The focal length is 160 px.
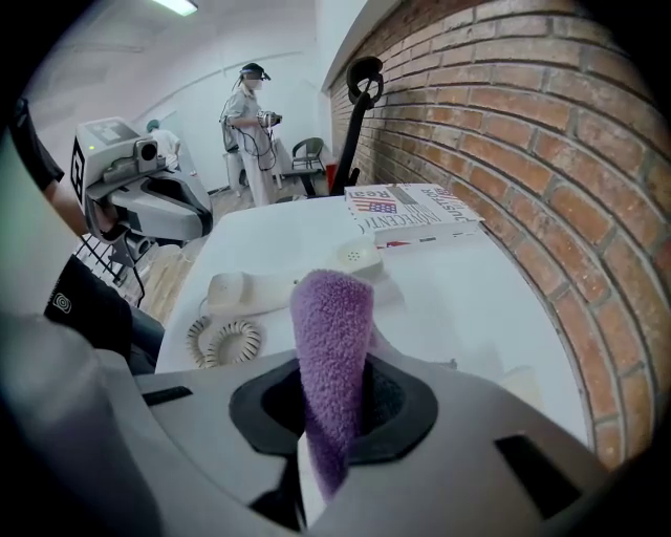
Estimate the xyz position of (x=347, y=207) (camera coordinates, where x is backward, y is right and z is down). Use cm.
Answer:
(-33.5, 2.2, -13.2)

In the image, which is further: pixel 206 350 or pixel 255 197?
pixel 255 197

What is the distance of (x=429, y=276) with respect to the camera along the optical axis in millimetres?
207

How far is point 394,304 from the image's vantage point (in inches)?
7.14

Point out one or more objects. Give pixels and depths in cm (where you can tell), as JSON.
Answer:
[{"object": "folded purple cloth", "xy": [333, 337], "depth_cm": 6.5}, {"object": "person", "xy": [253, 116]}]

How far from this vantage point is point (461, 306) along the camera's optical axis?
0.17m

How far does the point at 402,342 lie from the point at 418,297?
64 millimetres

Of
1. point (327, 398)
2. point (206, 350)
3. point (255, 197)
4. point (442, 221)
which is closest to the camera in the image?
point (327, 398)

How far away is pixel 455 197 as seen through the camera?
0.30 m

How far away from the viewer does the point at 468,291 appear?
0.19m

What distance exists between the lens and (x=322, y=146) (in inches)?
88.01

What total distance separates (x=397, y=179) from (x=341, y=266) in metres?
0.64

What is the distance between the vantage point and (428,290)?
193 mm

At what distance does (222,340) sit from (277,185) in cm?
290.4

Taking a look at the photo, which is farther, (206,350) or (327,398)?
(206,350)

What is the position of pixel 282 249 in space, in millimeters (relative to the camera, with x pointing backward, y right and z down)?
(-253, -91, -30)

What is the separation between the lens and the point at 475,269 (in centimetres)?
21.1

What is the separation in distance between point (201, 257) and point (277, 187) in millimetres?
2663
